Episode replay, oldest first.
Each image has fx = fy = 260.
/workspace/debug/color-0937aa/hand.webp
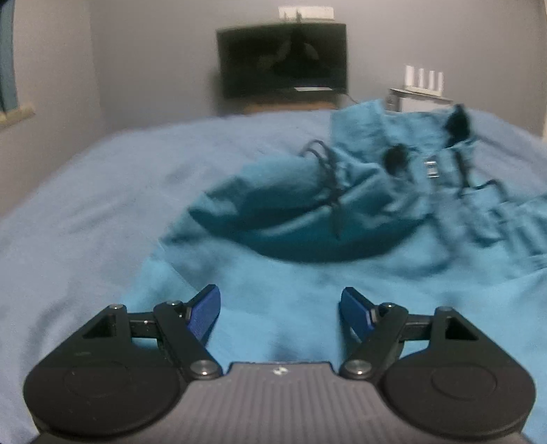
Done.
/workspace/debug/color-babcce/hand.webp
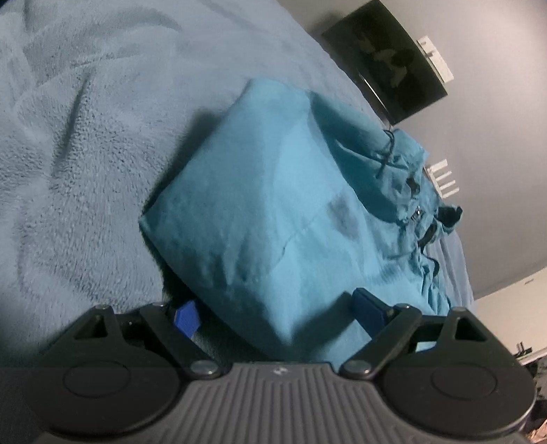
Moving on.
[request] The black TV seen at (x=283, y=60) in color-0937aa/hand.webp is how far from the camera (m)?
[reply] 1.38 m
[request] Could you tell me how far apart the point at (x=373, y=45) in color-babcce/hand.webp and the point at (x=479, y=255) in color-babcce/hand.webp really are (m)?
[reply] 2.01 m
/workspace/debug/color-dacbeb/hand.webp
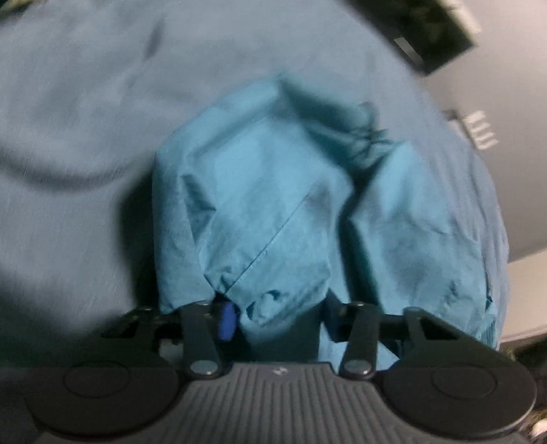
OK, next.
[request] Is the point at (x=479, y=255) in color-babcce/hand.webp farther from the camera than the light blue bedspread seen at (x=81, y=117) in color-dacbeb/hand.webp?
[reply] yep
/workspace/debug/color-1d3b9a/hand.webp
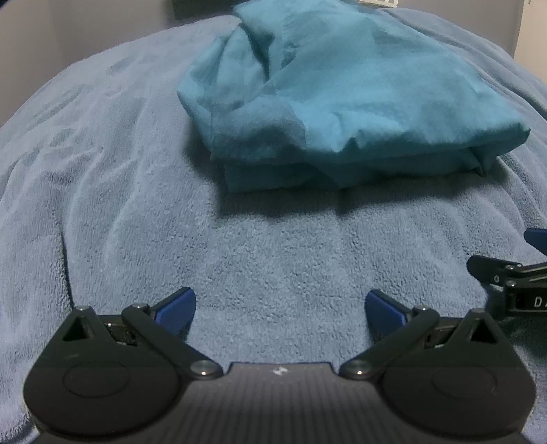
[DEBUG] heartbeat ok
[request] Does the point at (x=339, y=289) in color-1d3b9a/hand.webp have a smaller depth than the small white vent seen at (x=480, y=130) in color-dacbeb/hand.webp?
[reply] yep
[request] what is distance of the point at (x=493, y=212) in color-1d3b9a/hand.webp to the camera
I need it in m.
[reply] 0.15 m
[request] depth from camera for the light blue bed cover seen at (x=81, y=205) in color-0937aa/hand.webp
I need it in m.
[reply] 0.38 m
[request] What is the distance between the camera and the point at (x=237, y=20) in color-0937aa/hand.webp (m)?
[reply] 1.37 m
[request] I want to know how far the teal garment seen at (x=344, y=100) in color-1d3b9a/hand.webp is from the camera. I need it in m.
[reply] 0.14 m
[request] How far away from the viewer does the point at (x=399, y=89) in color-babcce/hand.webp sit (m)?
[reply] 1.39 m
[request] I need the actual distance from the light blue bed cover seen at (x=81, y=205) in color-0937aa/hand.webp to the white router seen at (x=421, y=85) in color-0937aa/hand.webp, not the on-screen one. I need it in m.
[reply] 1.99 m
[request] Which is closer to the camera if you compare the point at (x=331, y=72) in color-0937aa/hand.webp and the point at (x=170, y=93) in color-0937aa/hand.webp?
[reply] the point at (x=331, y=72) in color-0937aa/hand.webp
